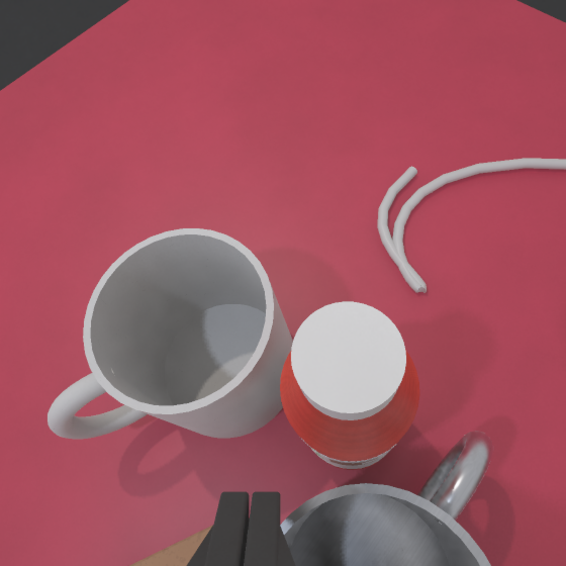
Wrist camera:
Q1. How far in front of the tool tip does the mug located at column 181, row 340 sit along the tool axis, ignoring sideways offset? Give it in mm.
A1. 137 mm

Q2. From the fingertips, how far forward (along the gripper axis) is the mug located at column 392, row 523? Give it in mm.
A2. 78 mm

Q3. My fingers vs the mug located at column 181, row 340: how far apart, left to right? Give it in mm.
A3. left: 50 mm

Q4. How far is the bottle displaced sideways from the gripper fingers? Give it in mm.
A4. right: 26 mm

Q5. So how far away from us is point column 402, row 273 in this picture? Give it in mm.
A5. 265 mm

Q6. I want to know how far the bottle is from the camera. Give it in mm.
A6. 119 mm

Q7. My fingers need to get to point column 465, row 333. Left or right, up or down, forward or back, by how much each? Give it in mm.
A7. right: 106 mm, up: 24 mm and forward: 123 mm

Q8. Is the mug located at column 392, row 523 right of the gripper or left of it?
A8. right

